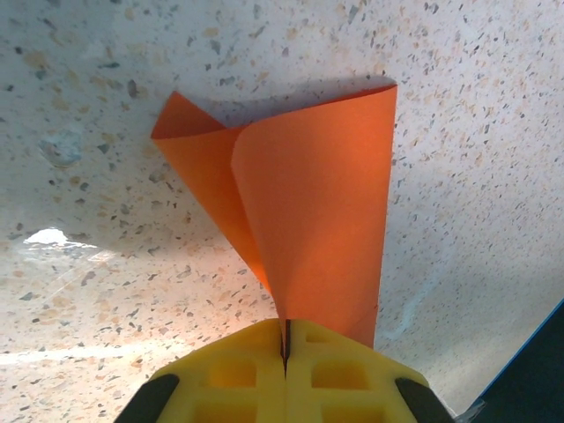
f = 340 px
(1) Please report how much more distance separates the camera from pixel (x=538, y=332) than from pixel (x=333, y=292). I need it in centimeters. Roughly is fine.
Solution: 44
(2) Is pixel (x=547, y=92) at less than 10 centimeters from the camera?
Solution: No.
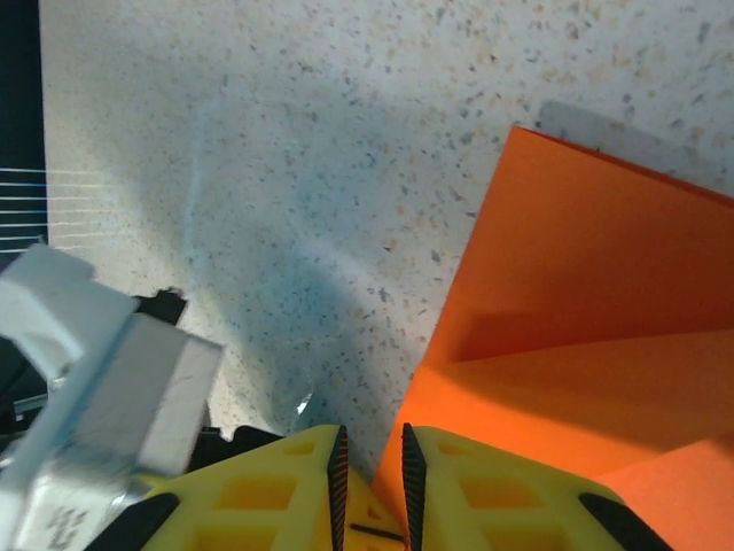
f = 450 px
(3) Please report how much more distance separates the camera from pixel (x=349, y=262) than from pixel (x=677, y=374). I need it in centimeters. Roughly is fine.
Solution: 8
(4) Is pixel (x=332, y=304) at less than 30 centimeters from the camera?
Solution: Yes.
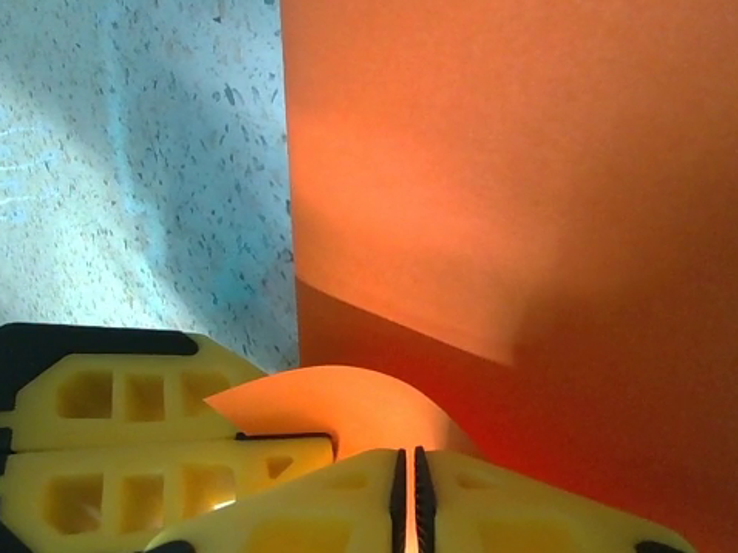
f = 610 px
(5) Please report how much more distance separates the camera from pixel (x=226, y=50) than from pixel (x=522, y=303). I need it in centimeters. Roughly is fine.
Solution: 4
(6) Is pixel (x=85, y=491) at less than 20 centimeters from the camera?
Solution: Yes.
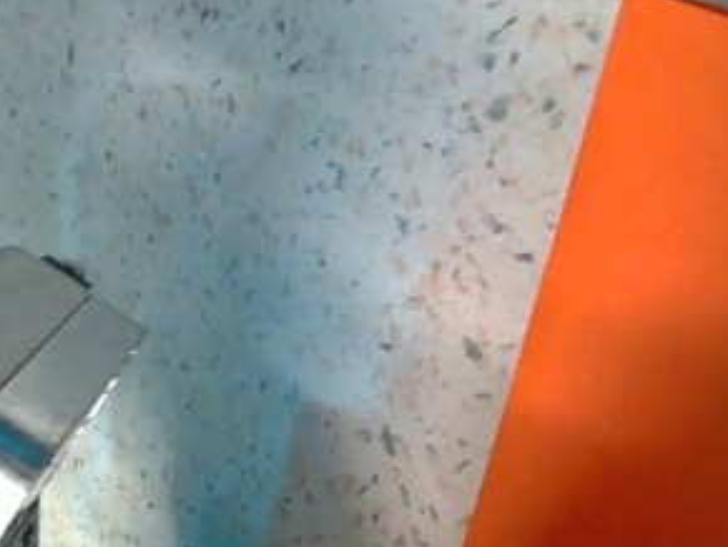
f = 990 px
(7) Please report how much more distance separates the camera from pixel (x=104, y=94) than from pixel (x=269, y=11). I need it in centimeters. Roughly is fine.
Solution: 5
(8) Is pixel (x=538, y=227) at less than 6 centimeters from the camera?
Solution: No.
